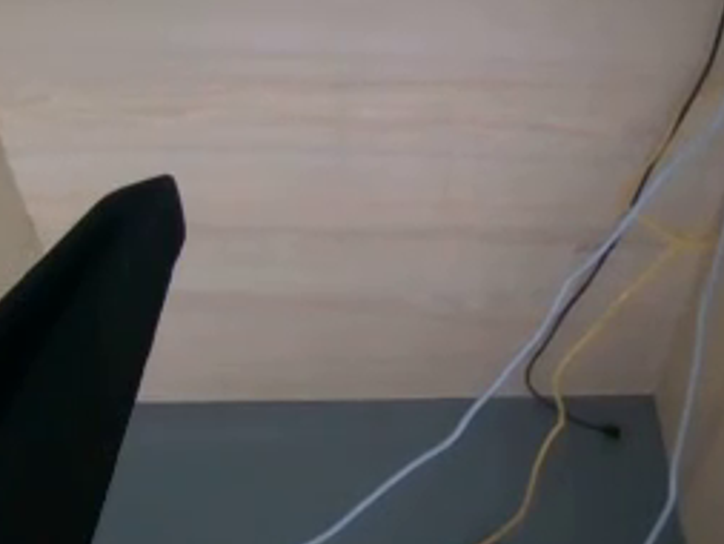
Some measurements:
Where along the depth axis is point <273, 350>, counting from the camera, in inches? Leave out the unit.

46.5

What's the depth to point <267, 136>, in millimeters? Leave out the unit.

927

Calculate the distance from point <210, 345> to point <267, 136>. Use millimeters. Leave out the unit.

342

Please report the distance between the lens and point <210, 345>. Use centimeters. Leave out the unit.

117.3

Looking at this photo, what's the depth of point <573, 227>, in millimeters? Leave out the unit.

1008

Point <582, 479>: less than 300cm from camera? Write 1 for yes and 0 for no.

1

